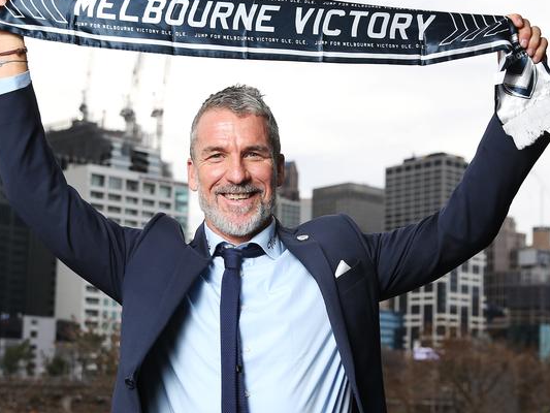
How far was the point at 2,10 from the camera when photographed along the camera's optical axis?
326 cm

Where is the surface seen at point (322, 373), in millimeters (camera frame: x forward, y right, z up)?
(3121, 153, -537)

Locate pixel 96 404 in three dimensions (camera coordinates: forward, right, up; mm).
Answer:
(48386, -8940, -9896)

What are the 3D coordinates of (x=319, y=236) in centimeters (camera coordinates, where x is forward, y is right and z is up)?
(333, 15, -10)

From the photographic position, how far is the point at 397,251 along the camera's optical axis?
3.36m

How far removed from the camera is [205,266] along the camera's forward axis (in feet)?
10.5

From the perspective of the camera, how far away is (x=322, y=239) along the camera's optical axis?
131 inches

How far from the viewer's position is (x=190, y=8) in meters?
3.39

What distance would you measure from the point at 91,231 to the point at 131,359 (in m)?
0.45

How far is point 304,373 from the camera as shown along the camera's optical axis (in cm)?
309

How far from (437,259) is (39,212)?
4.43ft

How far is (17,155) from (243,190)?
0.74 metres

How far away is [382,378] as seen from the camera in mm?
3275

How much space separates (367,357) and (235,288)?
487 millimetres

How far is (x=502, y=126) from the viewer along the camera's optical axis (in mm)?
3269

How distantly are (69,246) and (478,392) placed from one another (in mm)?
46787

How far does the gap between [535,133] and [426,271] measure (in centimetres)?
60

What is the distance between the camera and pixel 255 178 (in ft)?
10.5
